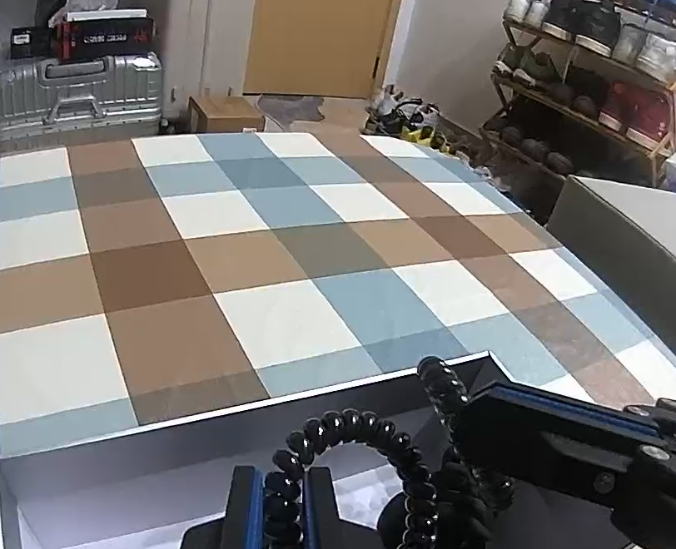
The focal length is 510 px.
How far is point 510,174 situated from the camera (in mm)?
1686

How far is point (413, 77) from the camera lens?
2380 mm

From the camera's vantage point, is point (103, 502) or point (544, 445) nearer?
point (544, 445)

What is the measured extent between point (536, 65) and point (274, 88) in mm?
1185

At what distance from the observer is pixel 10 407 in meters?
0.19

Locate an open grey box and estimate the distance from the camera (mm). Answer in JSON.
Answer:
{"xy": [196, 426], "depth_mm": 141}

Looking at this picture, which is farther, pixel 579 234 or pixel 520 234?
pixel 579 234

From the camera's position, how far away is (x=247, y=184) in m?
0.42

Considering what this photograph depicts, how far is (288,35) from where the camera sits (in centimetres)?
210.9

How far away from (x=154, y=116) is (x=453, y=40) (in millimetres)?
1440

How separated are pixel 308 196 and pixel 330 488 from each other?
1.112 ft

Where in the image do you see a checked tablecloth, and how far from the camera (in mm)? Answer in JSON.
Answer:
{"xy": [113, 255], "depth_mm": 303}

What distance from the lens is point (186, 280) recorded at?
296 mm

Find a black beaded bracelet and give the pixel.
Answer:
[405,455]

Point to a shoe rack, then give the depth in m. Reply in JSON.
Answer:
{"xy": [596, 47], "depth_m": 1.252}

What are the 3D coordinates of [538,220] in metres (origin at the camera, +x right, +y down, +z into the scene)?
(0.644, -0.191, 1.565)

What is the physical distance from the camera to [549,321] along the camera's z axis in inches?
13.85

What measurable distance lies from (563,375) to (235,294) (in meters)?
0.21

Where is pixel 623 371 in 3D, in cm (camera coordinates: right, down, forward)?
(20.9, 6.1, 32.6)

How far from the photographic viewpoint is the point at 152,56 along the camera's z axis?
125.2 centimetres

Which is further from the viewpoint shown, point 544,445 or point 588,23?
point 588,23

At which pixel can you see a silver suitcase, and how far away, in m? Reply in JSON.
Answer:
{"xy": [76, 97], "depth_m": 1.156}
